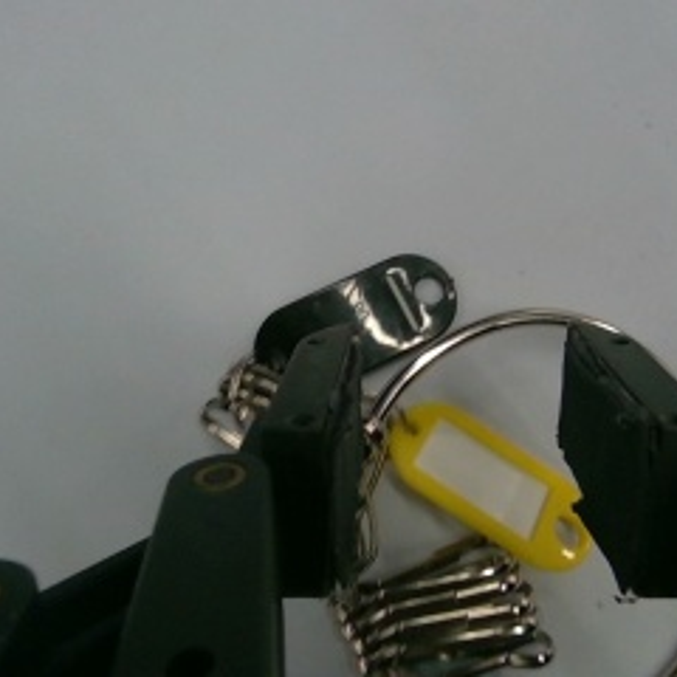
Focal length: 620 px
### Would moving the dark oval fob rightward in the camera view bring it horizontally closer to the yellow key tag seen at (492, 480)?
yes

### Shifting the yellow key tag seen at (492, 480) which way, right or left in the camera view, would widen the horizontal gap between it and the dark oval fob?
right

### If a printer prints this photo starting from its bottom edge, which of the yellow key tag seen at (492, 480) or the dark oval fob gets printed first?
the yellow key tag

